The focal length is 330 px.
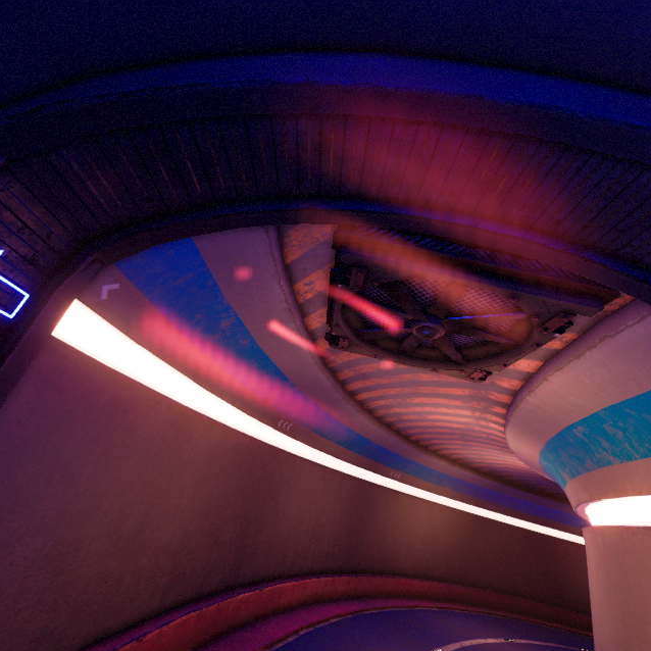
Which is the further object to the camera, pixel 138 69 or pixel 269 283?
pixel 269 283

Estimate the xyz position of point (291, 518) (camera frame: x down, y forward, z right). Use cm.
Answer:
(1148, 1939, -204)

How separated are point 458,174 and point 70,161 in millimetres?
5867

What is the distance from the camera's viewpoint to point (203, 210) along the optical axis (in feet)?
19.6

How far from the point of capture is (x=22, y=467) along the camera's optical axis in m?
6.09

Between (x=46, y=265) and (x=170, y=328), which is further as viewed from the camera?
(x=170, y=328)

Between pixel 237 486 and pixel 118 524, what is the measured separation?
642 centimetres

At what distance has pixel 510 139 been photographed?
4813 mm

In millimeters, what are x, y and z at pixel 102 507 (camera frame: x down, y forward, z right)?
(4593, 8233, -5625)

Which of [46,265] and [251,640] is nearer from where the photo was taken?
[46,265]

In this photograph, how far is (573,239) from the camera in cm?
588

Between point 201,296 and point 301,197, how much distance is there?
4.08m

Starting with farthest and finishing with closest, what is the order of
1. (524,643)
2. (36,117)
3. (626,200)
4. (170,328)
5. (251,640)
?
1. (524,643)
2. (251,640)
3. (170,328)
4. (626,200)
5. (36,117)

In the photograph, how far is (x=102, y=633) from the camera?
29.3 feet

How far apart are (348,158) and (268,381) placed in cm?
1079

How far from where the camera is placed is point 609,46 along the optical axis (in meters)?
4.06

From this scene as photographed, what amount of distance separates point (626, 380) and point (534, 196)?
5.90 metres

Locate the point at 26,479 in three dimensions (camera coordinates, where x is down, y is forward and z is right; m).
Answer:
(2.92, 6.20, -5.69)

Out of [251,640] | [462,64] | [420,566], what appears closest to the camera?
[462,64]

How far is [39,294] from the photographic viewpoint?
5.11 meters

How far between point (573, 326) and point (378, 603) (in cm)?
2507

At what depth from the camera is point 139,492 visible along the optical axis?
31.1ft

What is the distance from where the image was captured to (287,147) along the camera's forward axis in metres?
5.25
